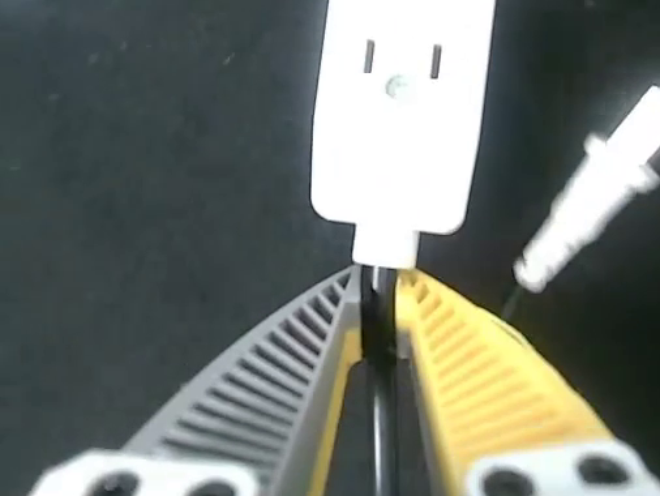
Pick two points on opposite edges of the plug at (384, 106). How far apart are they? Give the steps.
Physical size: about 3.0 cm
Opposite edges: (316, 98), (480, 118)
Size in pixels = sqrt((480 - 316)^2 + (118 - 98)^2) = 165 px
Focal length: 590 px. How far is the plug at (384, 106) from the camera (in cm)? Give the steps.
Depth = focal length * physical size / size in pixels = 590 * 3.0 / 165 = 10.7 cm
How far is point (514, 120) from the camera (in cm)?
14.4
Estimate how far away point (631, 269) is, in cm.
14.9
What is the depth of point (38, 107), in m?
0.147
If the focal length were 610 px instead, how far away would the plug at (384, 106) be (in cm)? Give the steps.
Depth = focal length * physical size / size in pixels = 610 * 3.0 / 165 = 11.1 cm
